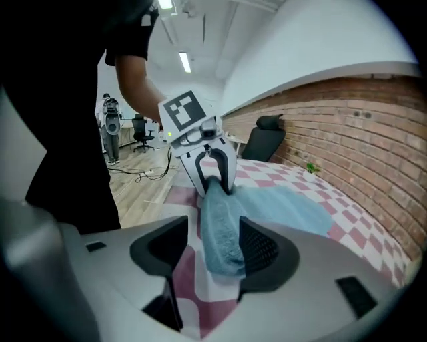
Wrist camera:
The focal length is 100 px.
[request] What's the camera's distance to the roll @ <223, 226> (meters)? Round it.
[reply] 0.10 m
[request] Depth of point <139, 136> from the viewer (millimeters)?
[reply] 2514 mm
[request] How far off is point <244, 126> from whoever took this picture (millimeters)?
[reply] 1810 mm
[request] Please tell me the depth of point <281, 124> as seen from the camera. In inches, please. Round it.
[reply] 34 in
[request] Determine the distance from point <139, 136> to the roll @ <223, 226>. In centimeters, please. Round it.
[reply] 344 cm
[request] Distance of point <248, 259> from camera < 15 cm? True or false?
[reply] true
